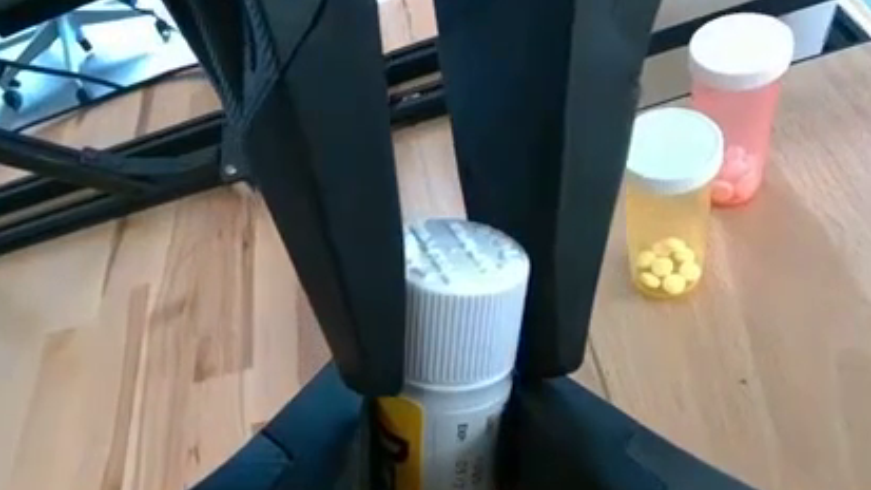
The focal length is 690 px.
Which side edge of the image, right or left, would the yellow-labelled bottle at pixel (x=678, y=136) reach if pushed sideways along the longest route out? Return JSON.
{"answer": "left"}
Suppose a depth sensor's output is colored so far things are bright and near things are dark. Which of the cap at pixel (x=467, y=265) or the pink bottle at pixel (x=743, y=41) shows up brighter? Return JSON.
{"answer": "the pink bottle"}
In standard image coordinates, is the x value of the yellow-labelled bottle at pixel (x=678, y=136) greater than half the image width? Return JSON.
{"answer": "yes"}
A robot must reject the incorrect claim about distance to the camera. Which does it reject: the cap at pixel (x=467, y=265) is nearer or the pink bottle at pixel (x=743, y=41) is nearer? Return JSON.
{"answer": "the pink bottle is nearer"}
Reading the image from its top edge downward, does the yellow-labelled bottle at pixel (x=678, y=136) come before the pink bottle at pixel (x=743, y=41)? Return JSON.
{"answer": "no"}
